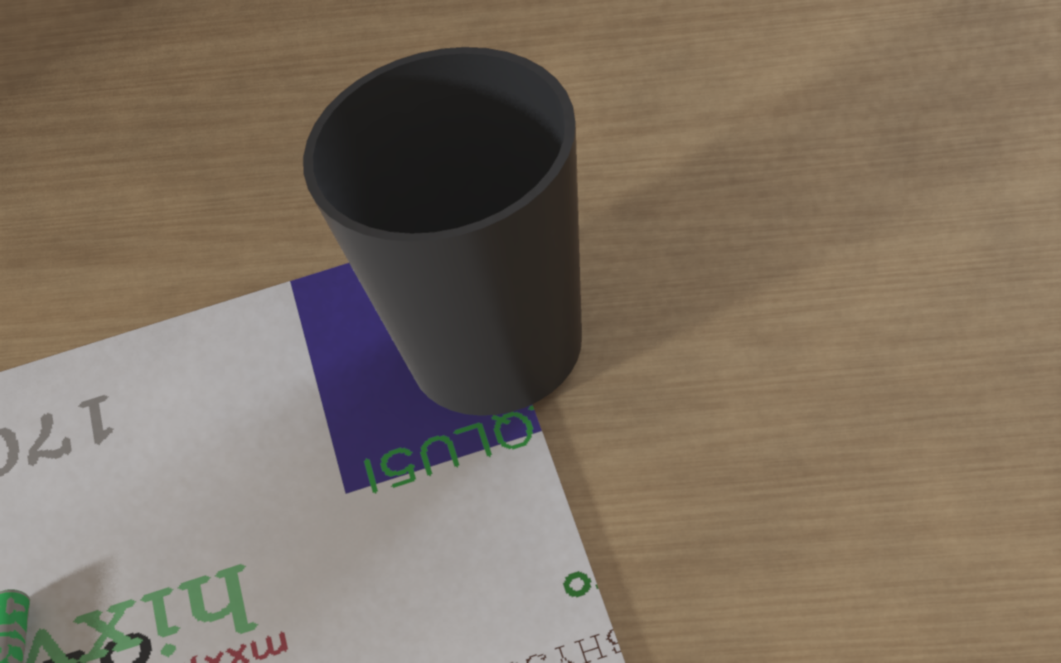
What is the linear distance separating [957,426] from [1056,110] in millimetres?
139

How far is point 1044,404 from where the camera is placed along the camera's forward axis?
0.603 m

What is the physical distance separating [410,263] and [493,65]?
75 millimetres

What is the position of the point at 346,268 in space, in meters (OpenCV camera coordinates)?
(-0.062, -0.022, 0.686)

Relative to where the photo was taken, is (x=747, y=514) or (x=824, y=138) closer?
(x=747, y=514)

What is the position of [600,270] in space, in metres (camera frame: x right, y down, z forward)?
(0.023, -0.020, 0.669)

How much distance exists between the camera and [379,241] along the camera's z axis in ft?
1.843

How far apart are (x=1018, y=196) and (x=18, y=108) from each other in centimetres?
37.7

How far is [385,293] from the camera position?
58.8 cm

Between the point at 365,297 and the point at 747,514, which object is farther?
the point at 365,297

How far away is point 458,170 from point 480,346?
0.065 meters

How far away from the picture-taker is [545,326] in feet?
1.991

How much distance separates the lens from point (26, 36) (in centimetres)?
80.5

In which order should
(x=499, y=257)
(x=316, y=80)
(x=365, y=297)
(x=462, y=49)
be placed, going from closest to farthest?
(x=499, y=257)
(x=462, y=49)
(x=365, y=297)
(x=316, y=80)

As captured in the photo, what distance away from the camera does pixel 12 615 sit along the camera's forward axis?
600mm

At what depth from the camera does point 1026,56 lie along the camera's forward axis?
0.701 meters

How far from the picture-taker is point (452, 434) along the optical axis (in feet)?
2.067
